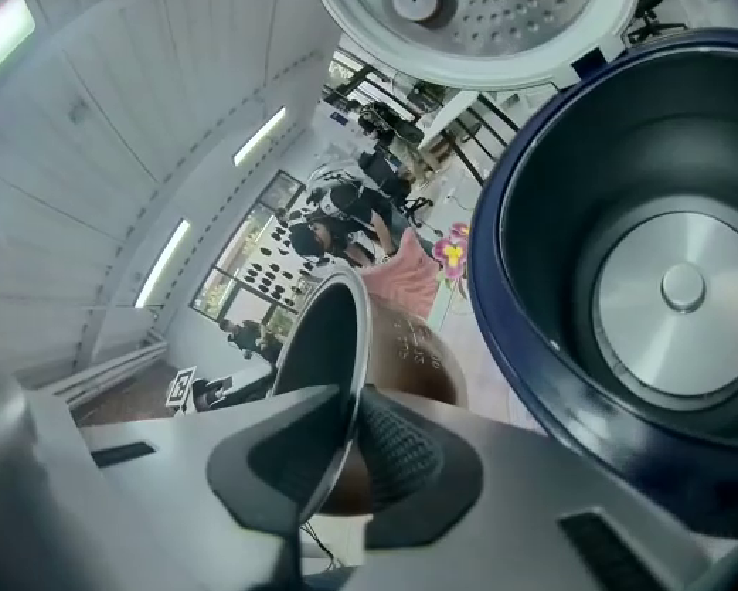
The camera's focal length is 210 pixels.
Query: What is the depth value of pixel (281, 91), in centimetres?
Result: 231.8
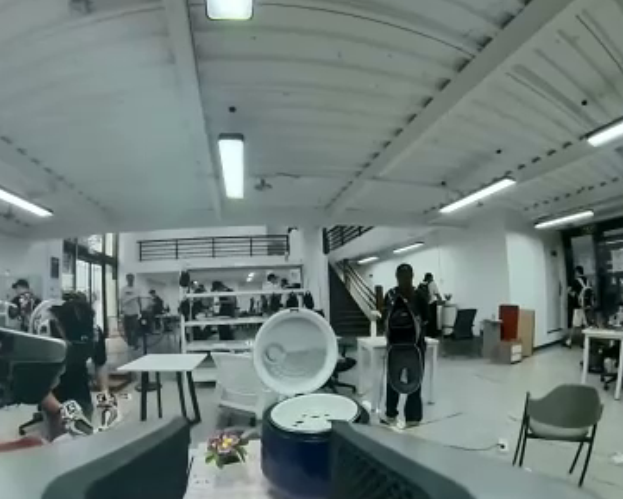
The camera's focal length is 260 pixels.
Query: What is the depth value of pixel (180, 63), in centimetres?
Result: 127.2
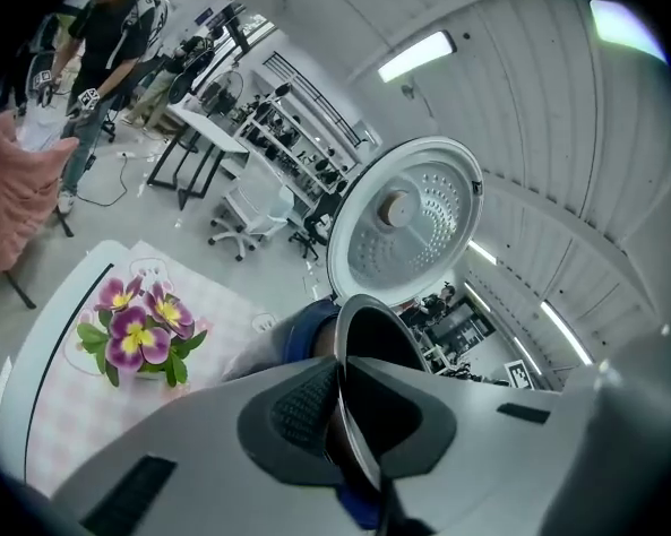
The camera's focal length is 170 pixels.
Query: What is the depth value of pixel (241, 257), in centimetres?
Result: 153.6
